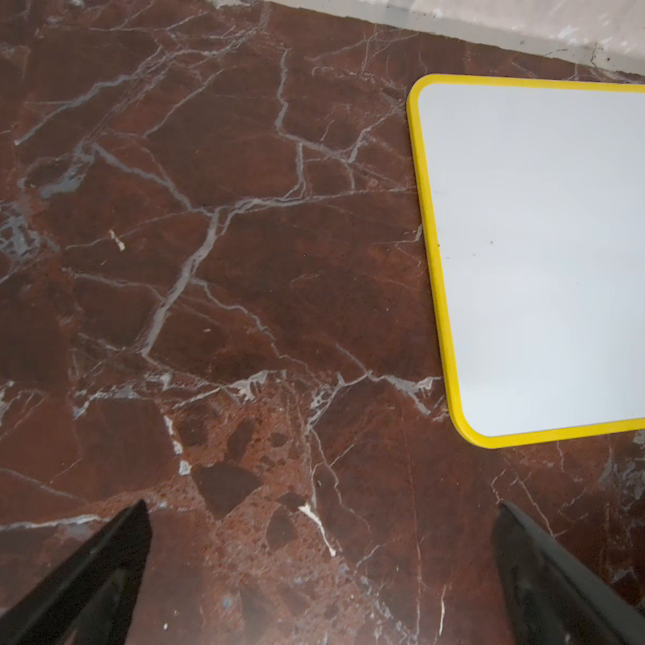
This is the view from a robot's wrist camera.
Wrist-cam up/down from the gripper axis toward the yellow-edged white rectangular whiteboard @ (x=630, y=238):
Up.
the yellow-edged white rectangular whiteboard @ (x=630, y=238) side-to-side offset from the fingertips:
202 mm right.
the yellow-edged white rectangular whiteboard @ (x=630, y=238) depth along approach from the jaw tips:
166 mm.
